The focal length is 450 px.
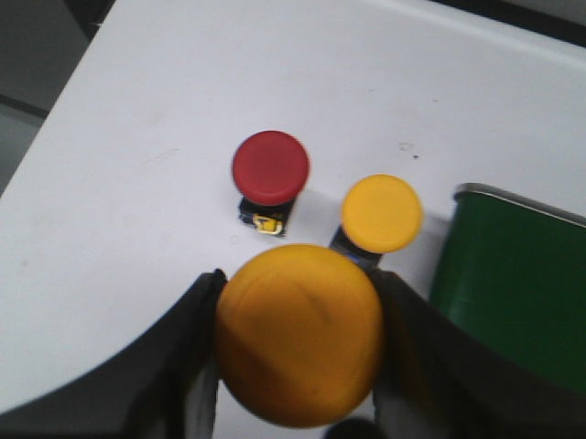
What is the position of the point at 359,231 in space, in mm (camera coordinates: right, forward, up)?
(30, 207, -15)

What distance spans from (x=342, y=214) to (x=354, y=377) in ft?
0.39

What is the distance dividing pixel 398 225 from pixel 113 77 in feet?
0.73

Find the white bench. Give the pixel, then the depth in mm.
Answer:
(147, 137), 299 mm

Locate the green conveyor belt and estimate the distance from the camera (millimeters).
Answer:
(513,283), 206 millimeters

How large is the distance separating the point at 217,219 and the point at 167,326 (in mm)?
195

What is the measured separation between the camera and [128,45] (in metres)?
0.32

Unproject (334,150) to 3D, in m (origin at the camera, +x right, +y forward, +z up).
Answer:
(0.027, 0.299, 0.033)

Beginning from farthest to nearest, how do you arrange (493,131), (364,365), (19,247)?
(493,131) → (19,247) → (364,365)

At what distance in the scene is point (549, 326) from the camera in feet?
0.66

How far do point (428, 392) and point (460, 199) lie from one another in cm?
16.1

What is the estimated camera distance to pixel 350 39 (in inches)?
12.75

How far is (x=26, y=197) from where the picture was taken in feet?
0.94

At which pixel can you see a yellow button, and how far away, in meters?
(299,347), 0.100 meters

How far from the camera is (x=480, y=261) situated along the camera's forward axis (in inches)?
8.22

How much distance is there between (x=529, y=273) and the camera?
0.21 m

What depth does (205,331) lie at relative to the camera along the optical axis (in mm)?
103

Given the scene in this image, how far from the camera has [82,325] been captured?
0.26 metres

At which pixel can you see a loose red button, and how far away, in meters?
[271, 169], 0.214 meters

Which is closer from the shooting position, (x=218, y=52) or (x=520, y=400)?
(x=520, y=400)

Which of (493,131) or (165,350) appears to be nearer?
(165,350)
